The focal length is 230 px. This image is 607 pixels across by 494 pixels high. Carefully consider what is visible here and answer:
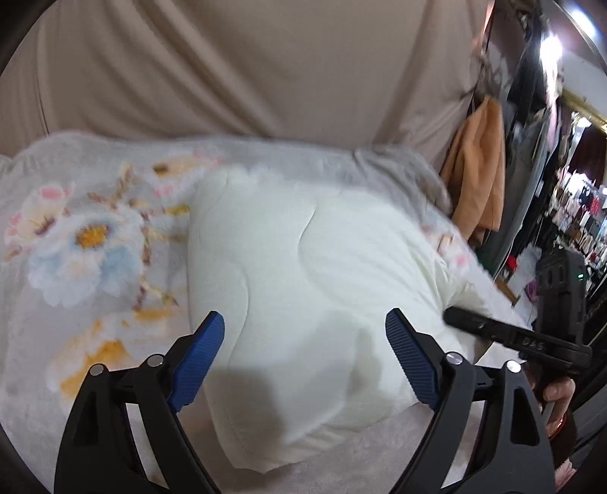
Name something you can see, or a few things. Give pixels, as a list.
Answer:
- floral blanket (87, 236)

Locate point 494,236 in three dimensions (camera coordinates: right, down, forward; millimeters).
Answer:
(794, -41, 723)

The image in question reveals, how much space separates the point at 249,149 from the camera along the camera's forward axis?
20.24 inches

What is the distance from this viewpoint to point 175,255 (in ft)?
0.930

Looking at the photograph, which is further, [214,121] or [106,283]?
[214,121]

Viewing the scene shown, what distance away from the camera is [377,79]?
0.502 m

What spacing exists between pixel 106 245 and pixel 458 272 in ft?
2.232

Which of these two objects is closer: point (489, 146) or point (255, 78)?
point (255, 78)

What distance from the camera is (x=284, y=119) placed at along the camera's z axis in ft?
1.759

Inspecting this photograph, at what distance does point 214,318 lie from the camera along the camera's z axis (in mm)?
101

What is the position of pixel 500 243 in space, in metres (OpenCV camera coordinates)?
(0.816, -0.013, 0.701)

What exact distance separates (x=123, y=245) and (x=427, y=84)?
2.747 ft

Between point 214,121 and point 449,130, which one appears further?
point 449,130

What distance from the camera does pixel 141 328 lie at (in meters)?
0.197

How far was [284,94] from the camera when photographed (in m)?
0.476

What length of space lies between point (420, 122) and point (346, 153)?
0.268 meters

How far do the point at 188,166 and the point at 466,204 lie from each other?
0.801m

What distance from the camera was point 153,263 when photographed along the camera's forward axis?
0.859ft
